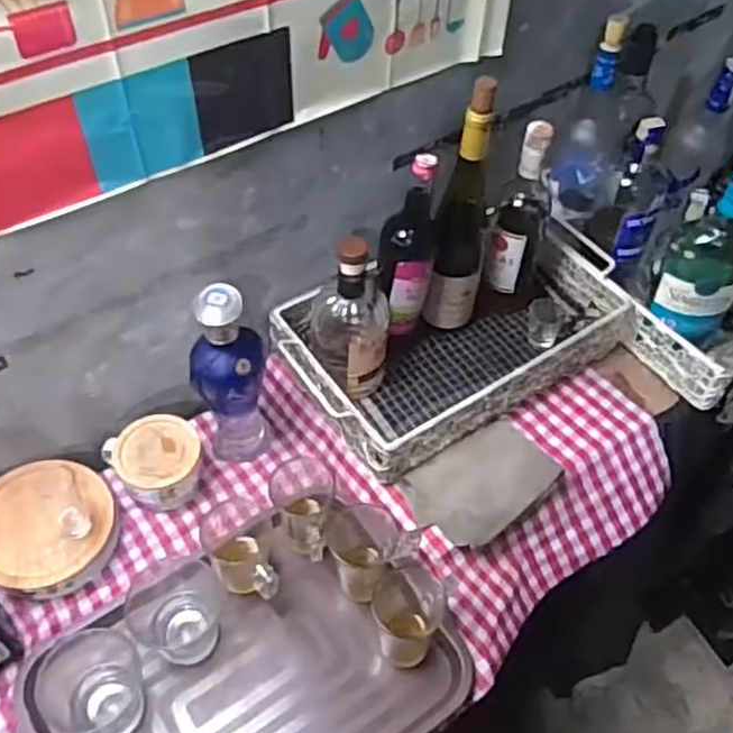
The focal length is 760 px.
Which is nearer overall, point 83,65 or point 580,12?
point 83,65

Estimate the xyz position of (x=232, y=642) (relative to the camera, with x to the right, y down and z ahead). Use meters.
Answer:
(-0.146, 0.302, 0.829)

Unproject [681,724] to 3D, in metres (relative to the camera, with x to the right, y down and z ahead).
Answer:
(0.569, 0.646, 1.368)

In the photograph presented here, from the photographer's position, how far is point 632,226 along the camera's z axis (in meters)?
1.000

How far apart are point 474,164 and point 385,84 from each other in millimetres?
133

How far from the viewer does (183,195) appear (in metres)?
0.763

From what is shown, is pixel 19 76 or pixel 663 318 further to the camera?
pixel 663 318

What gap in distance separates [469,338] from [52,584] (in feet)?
1.916

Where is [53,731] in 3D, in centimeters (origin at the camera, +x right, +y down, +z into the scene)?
(-30.7, 35.7, 74.1)

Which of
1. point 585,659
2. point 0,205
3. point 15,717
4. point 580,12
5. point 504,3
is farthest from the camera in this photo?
point 585,659

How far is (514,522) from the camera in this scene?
874 mm

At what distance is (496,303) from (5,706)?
2.406 ft

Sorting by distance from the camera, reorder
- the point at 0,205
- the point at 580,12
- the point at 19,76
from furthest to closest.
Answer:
1. the point at 580,12
2. the point at 0,205
3. the point at 19,76

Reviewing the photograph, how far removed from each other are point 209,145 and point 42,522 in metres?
0.455

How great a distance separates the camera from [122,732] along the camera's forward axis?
75.9 cm

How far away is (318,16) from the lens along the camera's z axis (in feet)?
2.350

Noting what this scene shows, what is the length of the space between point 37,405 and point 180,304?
0.190 meters

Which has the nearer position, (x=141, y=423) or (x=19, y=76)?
(x=19, y=76)

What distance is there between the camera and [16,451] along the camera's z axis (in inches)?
33.71

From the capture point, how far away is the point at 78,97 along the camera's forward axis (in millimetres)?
633

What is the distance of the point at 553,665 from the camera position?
1.452 metres

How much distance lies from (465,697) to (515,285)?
20.01 inches

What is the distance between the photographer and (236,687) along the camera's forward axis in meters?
0.797
